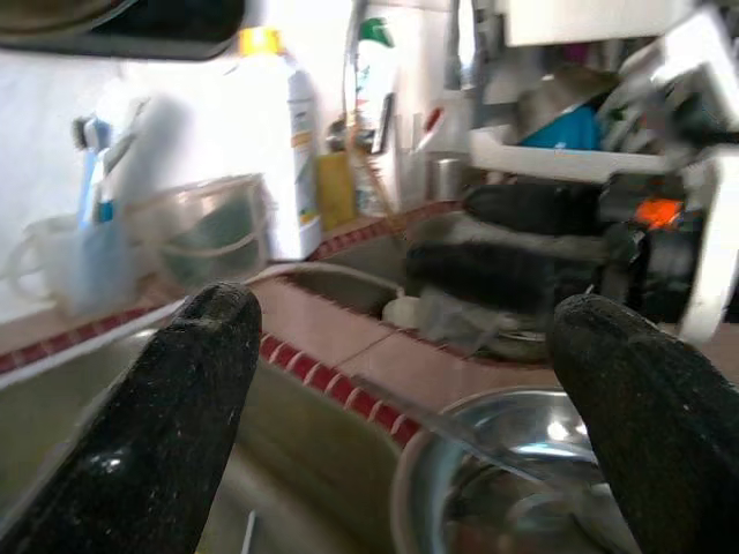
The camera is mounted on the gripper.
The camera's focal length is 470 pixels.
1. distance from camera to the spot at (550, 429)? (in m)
Close to 0.23 m.
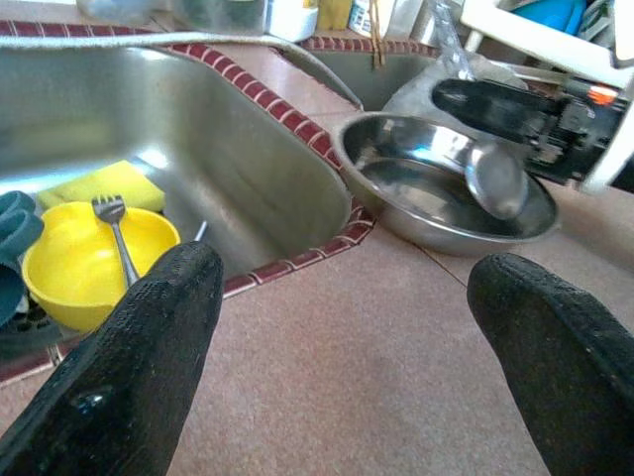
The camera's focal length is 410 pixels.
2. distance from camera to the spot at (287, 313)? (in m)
Close to 0.17 m.
